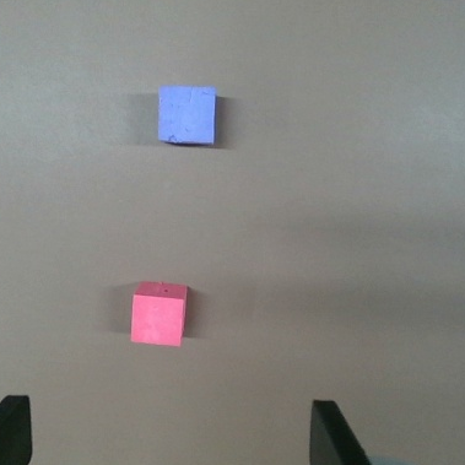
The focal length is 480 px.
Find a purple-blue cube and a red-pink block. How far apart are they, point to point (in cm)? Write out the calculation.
Purple-blue cube: at (188, 107), depth ~ 51.6 cm
Red-pink block: at (157, 302), depth ~ 55.6 cm
Offset across the image ~ 21.9 cm
Depth offset = 55.6 - 51.6 = 4.0 cm
Total distance = sqrt(offset across the image**2 + depth offset**2) = sqrt(21.9**2 + 4.0**2) = 22.3 cm
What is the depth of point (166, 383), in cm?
63.6
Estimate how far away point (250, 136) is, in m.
0.58
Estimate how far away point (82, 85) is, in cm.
57.1
